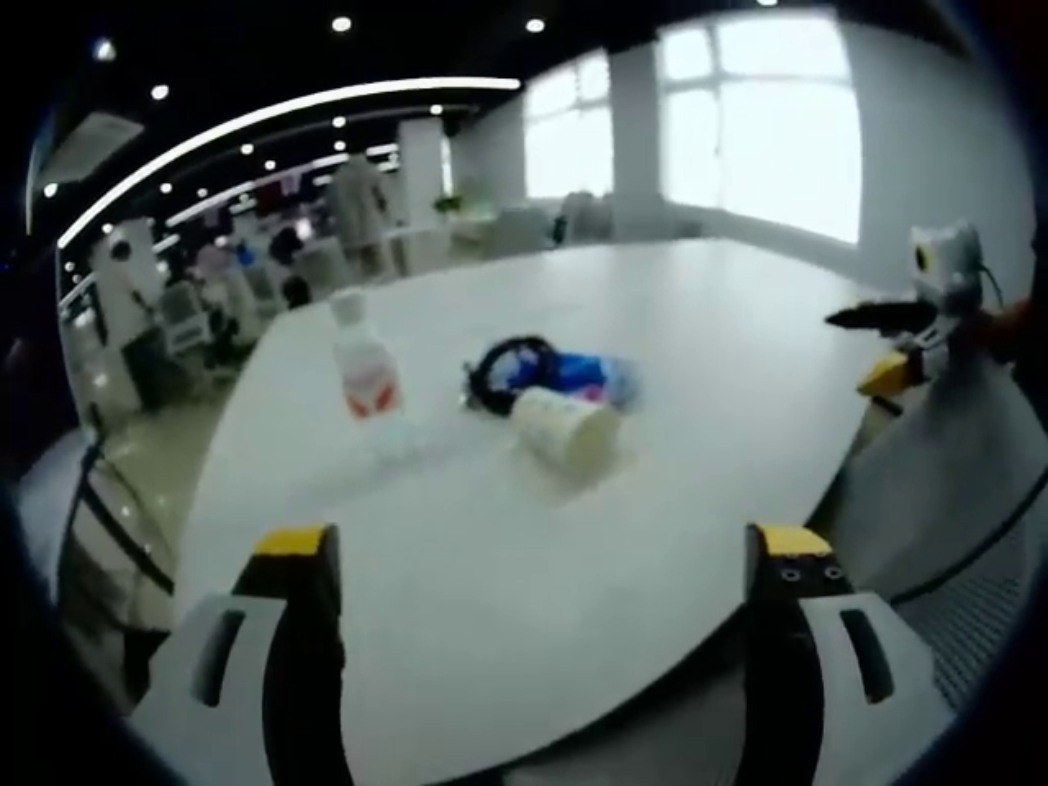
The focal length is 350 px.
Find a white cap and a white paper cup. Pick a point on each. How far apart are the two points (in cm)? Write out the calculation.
White cap: pixel (347, 303), depth: about 25.9 cm
White paper cup: pixel (573, 433), depth: about 28.1 cm
Gap across the image: about 21.9 cm
Depth gap = 28.1 - 25.9 = 2.2 cm
Distance = sqrt(gap across the image^2 + depth gap^2) = sqrt(21.9^2 + 2.2^2) = 22.0 cm
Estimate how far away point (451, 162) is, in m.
5.430
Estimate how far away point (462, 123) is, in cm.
515.4
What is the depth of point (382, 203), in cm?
232.8
